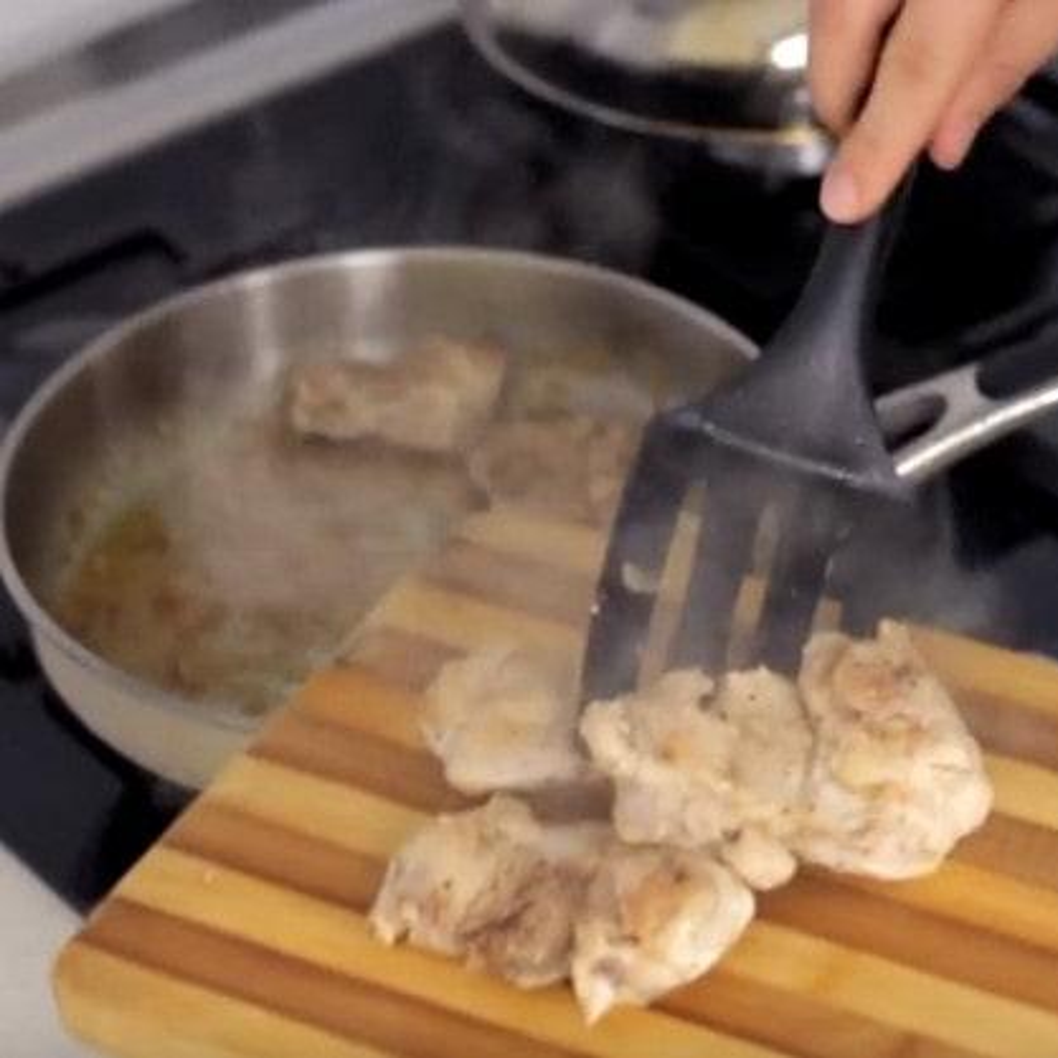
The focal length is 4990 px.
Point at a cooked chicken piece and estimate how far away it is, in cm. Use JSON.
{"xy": [886, 759], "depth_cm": 157.9}
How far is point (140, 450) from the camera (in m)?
1.88
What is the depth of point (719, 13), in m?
1.96
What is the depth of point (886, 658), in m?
1.61
